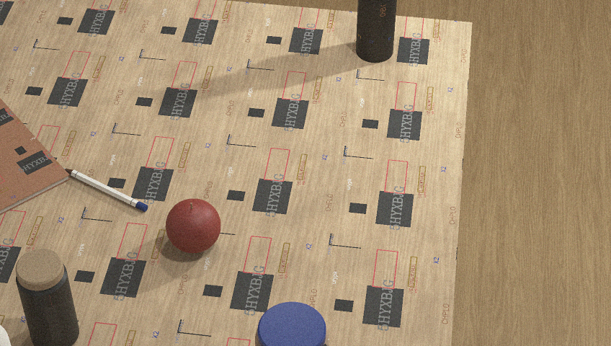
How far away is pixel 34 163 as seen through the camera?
5.703ft

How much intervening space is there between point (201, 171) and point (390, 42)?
38.0cm

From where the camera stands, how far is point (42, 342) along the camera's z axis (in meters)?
1.498

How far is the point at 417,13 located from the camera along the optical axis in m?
3.231

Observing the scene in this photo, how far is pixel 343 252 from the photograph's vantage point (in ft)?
5.368

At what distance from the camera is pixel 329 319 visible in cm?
155.7

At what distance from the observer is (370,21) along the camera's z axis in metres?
1.854

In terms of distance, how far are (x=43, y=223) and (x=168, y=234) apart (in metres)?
0.191

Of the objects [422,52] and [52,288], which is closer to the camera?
[52,288]

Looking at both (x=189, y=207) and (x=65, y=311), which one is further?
(x=189, y=207)

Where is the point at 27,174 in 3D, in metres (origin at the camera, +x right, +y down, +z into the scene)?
(-0.398, 0.002, 1.723)

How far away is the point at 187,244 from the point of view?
5.233 feet

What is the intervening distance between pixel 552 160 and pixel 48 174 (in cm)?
147.2

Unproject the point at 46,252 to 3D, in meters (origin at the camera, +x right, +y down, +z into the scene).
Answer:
(-0.311, 0.096, 1.450)

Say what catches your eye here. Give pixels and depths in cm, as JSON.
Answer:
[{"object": "pencil", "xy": [107, 189], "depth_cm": 170.2}]

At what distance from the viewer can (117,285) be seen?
1.595 m

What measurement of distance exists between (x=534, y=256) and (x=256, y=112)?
1.029 metres

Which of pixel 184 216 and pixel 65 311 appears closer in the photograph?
pixel 65 311
